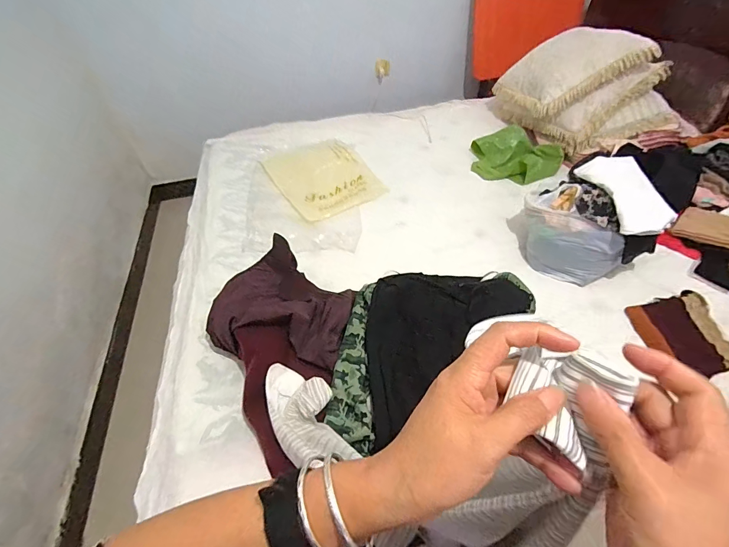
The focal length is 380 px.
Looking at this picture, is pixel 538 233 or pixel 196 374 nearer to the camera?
pixel 196 374

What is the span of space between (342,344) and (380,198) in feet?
2.295

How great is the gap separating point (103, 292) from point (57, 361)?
41.8 cm

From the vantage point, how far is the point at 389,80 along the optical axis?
2.659 m

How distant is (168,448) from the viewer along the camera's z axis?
800mm

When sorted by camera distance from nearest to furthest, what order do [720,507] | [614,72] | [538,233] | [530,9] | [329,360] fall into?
[720,507] → [329,360] → [538,233] → [614,72] → [530,9]

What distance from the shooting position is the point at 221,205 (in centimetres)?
137.0

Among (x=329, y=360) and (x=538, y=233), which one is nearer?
(x=329, y=360)

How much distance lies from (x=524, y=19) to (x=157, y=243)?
7.949ft

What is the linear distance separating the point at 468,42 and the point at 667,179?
1505mm

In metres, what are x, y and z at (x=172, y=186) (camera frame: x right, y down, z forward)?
(-1.188, -0.538, 2.337)

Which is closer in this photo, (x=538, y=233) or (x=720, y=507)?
(x=720, y=507)

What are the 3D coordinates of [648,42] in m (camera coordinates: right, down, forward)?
(1.016, -0.826, 1.355)

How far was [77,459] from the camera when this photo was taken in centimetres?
122.5

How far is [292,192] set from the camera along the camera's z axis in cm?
145.8

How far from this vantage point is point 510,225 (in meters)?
1.365

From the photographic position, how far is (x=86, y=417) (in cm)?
132.1

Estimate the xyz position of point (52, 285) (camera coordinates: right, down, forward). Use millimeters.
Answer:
(-1129, 42, 1368)

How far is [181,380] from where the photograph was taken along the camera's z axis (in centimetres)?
91.6

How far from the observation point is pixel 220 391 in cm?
87.6

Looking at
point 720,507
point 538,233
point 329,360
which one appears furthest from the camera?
point 538,233

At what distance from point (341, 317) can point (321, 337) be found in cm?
7.2

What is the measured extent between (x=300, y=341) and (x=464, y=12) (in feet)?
7.615
